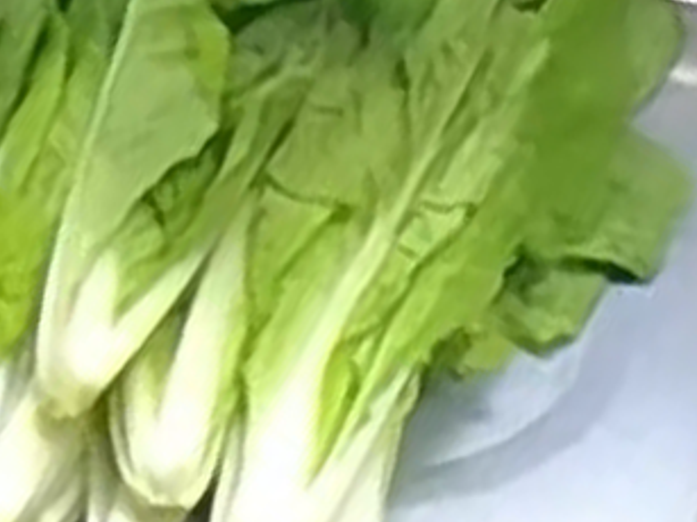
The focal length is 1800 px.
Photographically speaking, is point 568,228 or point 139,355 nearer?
point 139,355

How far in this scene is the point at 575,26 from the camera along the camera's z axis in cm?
48.9

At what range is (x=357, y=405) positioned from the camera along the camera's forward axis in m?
0.422

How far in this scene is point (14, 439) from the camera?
16.14 inches

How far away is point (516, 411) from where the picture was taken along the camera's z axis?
0.471 meters

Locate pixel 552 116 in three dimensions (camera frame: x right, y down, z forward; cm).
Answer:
(5.3, -3.7, 47.6)

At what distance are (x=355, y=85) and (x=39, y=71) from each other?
8.3 centimetres

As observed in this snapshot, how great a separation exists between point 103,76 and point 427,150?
84 mm

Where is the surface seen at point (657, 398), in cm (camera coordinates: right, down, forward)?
(7.8, 3.5, 46.8)

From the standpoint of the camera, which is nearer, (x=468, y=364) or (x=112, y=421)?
(x=112, y=421)

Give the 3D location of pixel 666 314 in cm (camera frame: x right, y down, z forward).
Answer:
(8.2, 1.4, 48.1)

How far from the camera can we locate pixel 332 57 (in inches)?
18.63

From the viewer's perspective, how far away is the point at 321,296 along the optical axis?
17.18 inches

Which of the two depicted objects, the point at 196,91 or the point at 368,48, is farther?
the point at 368,48

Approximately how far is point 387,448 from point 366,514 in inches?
0.71

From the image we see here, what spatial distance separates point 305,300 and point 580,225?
0.088m

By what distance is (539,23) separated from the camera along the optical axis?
47.8cm

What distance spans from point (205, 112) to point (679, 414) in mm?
145

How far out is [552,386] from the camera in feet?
1.558

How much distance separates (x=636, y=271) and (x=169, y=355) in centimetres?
13.5

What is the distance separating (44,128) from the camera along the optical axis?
44.9cm
